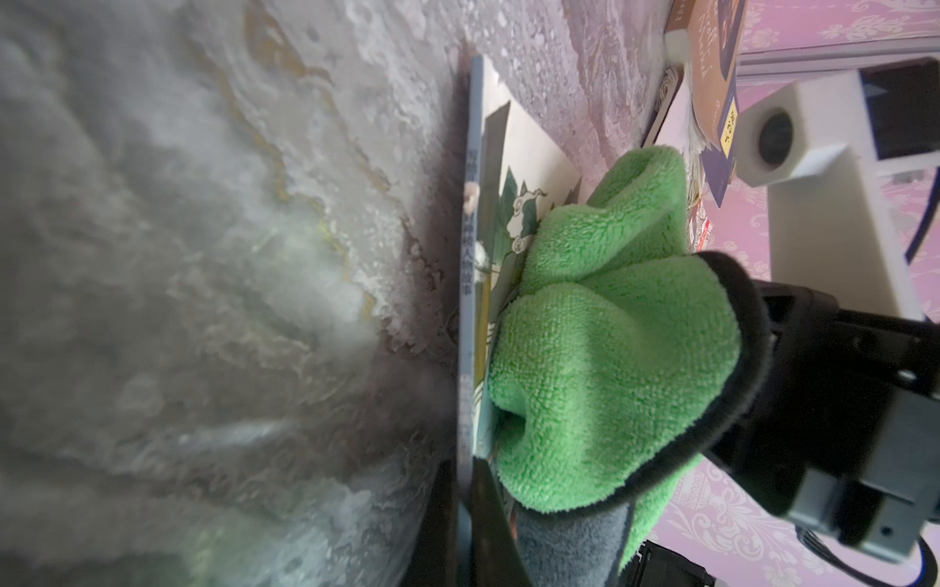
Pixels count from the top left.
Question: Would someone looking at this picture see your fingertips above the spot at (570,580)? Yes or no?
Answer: Yes.

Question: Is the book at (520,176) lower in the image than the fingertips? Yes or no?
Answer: No.

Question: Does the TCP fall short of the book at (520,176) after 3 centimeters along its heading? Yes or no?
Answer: Yes.

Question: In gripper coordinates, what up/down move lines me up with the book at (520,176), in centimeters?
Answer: Move the gripper 7.0 centimeters up.

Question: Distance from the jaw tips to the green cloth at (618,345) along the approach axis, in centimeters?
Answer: It's 2.3 centimeters.

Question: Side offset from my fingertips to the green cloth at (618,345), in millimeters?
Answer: 48 millimeters right, roughly.

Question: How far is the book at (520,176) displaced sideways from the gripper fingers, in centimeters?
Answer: Roughly 1.8 centimeters right.

